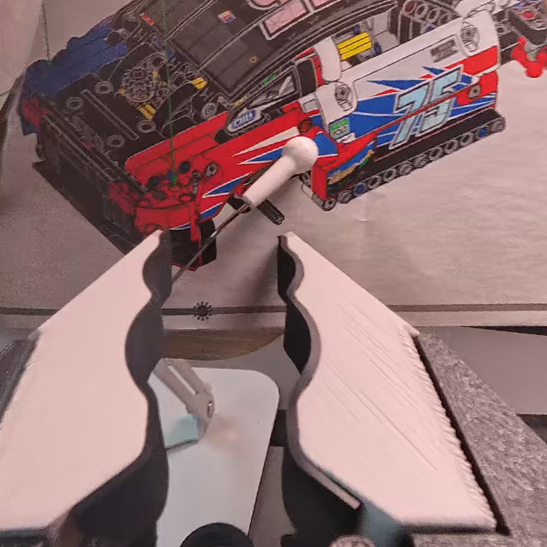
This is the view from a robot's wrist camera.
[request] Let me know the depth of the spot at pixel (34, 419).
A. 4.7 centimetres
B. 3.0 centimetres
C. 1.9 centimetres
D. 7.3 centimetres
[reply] D
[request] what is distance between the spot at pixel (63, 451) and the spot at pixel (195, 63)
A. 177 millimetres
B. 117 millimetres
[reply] B
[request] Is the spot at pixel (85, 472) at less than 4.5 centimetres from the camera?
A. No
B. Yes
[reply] A
